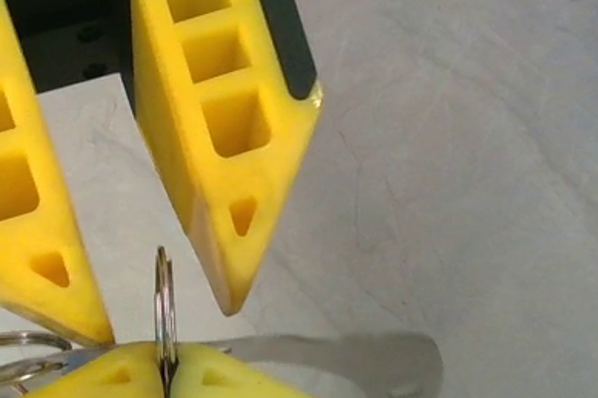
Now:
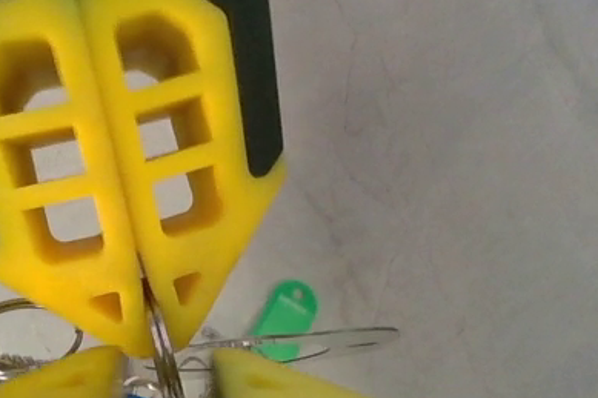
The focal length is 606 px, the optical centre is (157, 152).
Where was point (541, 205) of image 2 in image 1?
[565, 316]
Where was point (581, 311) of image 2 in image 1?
out of view
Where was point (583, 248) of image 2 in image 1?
out of view
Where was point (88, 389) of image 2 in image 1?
on the gripper
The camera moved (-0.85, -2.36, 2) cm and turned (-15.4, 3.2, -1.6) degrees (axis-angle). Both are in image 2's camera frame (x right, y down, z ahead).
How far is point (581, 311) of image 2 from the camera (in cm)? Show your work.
Match in image 1: out of view, so can't triangulate
Depth by eye ≈ 29.2 cm
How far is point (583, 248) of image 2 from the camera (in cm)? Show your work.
Match in image 1: out of view, so can't triangulate
Depth by eye ≈ 30.4 cm
